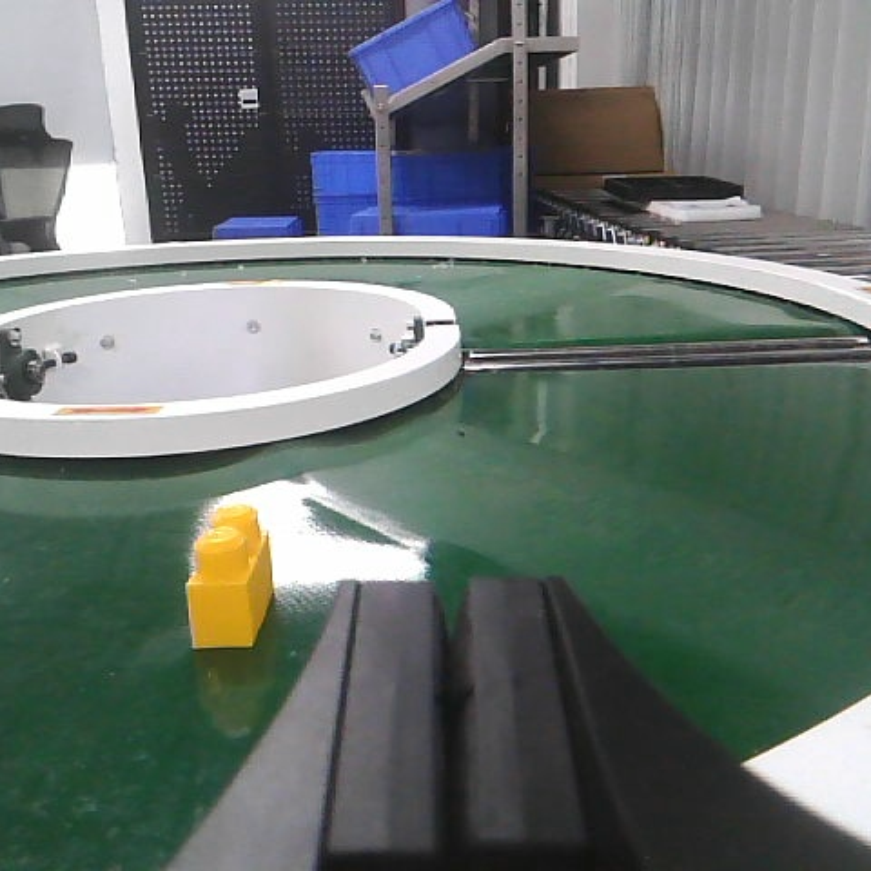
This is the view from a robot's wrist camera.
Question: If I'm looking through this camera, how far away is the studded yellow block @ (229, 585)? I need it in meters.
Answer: 0.446 m

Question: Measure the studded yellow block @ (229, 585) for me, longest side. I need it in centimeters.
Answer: 7.1 cm

